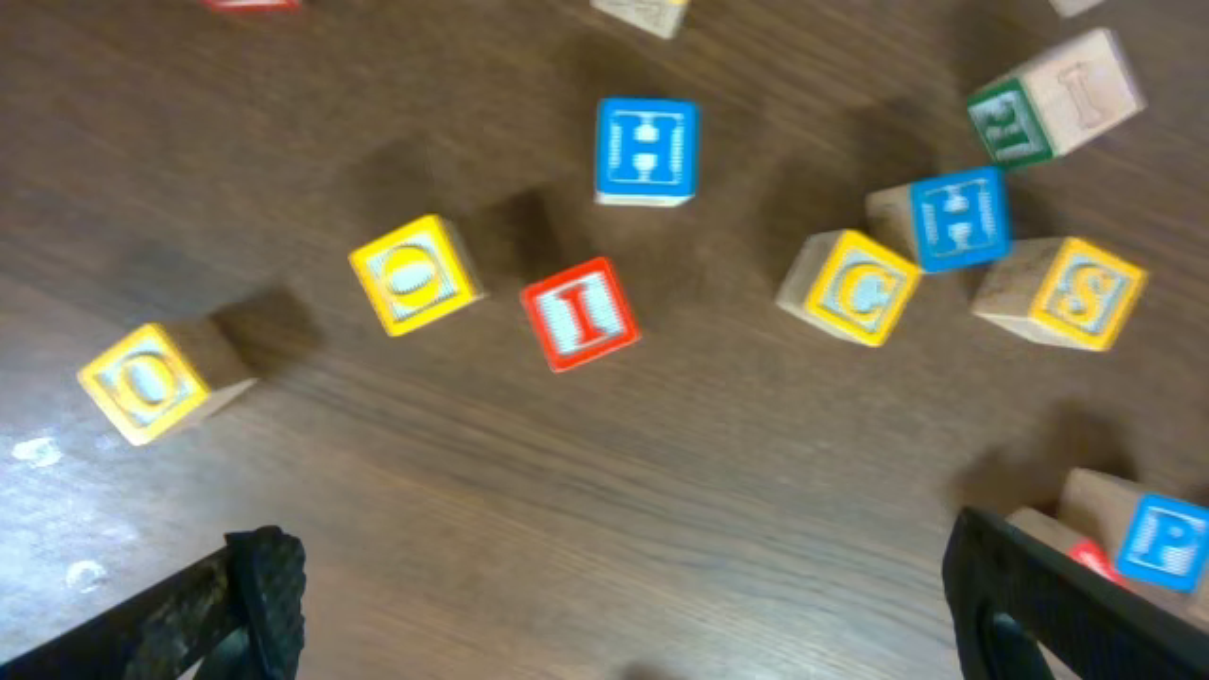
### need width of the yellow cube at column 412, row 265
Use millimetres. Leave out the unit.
33

